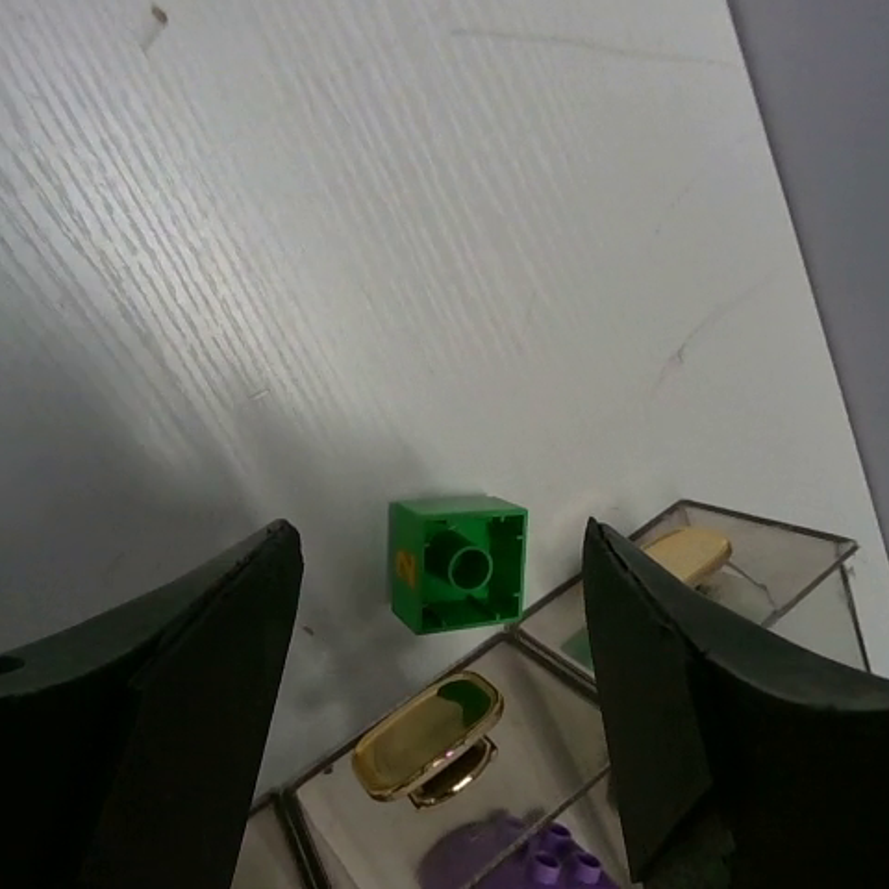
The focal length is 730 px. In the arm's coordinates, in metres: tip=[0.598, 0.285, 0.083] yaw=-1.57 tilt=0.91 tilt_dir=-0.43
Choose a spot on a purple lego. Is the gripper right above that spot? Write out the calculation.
Purple lego: pixel (517, 858)
Going straight down, the gripper lands at: (353, 499)
Error right in the picture: about 0.044 m
Error up in the picture: about -0.108 m
Picture right, in the arm's axes = (cos(yaw), sin(yaw)) = (cos(-1.57), sin(-1.57)) = (0.001, -1.000)
Picture up, in the arm's axes = (-sin(yaw), cos(yaw)) = (1.000, 0.001)
Move = error right * picture right + error up * picture up = 0.044 * (0.001, -1.000) + (-0.108) * (1.000, 0.001) = (-0.108, -0.044) m
New position = tip + move = (0.598, 0.285) + (-0.108, -0.044) = (0.490, 0.241) m
Length of the move = sqrt((-0.108)^2 + (-0.044)^2) = 0.117 m
Lined up (within 0.02 m)? 0.117 >= 0.02, so no
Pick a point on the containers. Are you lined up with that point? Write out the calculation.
Containers: pixel (799, 562)
Going straight down, the gripper lands at: (353, 499)
Error right in the picture: about 0.104 m
Error up in the picture: about -0.015 m
Picture right, in the arm's axes = (cos(yaw), sin(yaw)) = (cos(-1.57), sin(-1.57)) = (0.001, -1.000)
Picture up, in the arm's axes = (-sin(yaw), cos(yaw)) = (1.000, 0.001)
Move = error right * picture right + error up * picture up = 0.104 * (0.001, -1.000) + (-0.015) * (1.000, 0.001) = (-0.015, -0.104) m
New position = tip + move = (0.598, 0.285) + (-0.015, -0.104) = (0.583, 0.181) m
Length of the move = sqrt((-0.015)^2 + (-0.104)^2) = 0.105 m
Lined up (within 0.02 m)? 0.105 >= 0.02, so no
